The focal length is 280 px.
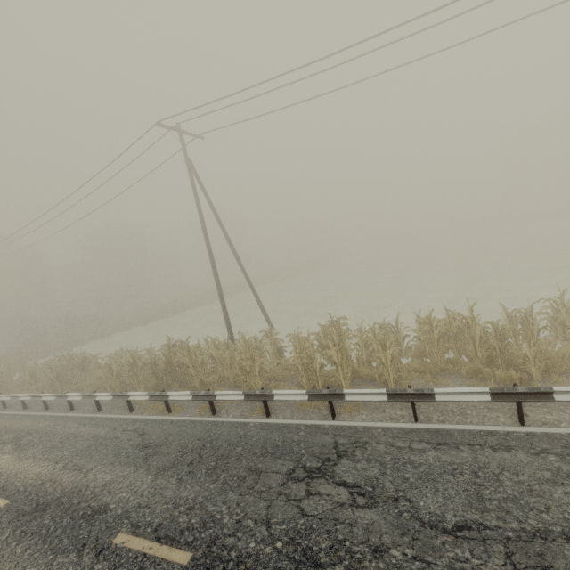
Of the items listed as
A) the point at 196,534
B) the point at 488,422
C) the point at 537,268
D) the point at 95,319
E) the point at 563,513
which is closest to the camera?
the point at 563,513

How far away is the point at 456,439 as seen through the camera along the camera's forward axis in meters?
5.68

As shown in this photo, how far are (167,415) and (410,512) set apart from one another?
8.24 meters

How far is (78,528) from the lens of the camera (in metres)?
5.61

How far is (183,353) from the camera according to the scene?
39.9 ft

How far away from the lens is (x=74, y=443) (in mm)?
9094

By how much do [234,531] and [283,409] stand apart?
397 centimetres

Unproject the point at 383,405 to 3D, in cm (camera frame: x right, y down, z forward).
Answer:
(264, 323, 764)

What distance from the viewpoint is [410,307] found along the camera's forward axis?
18.0 meters

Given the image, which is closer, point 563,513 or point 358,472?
point 563,513

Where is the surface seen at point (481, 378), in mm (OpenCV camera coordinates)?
(5359, 2540, 7777)

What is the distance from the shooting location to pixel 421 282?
960 inches

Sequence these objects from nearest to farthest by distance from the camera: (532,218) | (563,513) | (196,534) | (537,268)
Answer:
(563,513) < (196,534) < (537,268) < (532,218)

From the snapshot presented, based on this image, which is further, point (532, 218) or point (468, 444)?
point (532, 218)

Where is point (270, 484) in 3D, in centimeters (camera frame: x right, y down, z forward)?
(-29, 390, 559)

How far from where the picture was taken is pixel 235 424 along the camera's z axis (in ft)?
26.7

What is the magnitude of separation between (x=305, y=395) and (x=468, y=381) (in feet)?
14.8

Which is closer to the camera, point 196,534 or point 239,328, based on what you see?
point 196,534

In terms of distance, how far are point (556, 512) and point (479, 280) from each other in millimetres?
19829

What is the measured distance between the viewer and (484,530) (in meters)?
3.91
